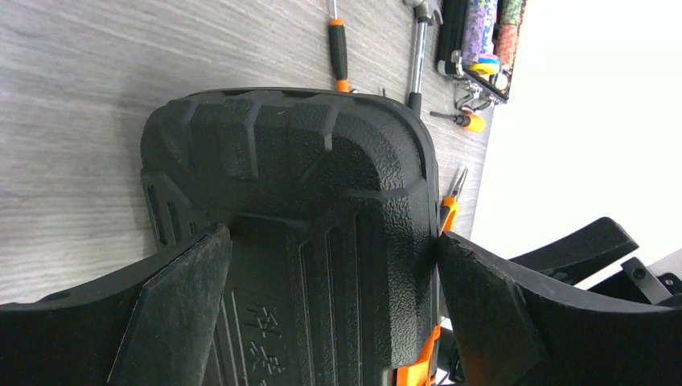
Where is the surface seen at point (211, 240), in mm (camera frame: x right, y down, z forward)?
(-46, 17, 122)

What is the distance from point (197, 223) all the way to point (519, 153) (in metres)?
0.764

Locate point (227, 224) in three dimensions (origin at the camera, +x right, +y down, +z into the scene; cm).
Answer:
(-4.9, 1.3, 14.9)

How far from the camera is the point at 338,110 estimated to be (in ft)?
0.394

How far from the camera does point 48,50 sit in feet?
0.474

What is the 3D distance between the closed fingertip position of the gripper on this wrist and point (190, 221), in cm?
6.6

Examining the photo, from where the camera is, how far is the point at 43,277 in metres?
0.157

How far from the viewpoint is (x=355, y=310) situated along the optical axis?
131mm

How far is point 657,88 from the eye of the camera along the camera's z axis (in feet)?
2.071

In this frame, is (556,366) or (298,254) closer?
(556,366)

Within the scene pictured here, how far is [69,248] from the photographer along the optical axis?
16.3cm

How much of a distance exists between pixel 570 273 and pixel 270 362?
17.4 cm

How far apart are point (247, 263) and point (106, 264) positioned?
85mm

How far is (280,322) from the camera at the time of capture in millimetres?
151

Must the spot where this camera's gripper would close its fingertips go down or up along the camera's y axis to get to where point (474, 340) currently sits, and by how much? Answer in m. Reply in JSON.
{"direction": "down", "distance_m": 0.026}

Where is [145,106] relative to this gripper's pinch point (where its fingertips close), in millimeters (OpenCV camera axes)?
(-98, -64, 30)

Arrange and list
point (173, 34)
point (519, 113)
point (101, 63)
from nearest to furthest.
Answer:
point (101, 63), point (173, 34), point (519, 113)

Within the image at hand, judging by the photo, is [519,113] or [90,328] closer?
[90,328]

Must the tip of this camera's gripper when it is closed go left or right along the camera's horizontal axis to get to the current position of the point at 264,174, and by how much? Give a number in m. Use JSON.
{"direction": "left", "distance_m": 0.026}

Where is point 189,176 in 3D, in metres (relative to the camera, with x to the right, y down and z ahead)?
(-0.066, -0.008, 0.151)

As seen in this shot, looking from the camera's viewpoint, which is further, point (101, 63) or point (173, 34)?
point (173, 34)

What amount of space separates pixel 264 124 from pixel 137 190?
0.101m

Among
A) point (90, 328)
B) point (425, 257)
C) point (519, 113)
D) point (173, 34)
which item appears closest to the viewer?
point (90, 328)

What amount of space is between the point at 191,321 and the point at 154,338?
21mm

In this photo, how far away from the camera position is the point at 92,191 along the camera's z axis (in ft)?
0.546

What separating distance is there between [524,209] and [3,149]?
81.9 cm

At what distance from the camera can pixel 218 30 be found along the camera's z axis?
0.204 meters
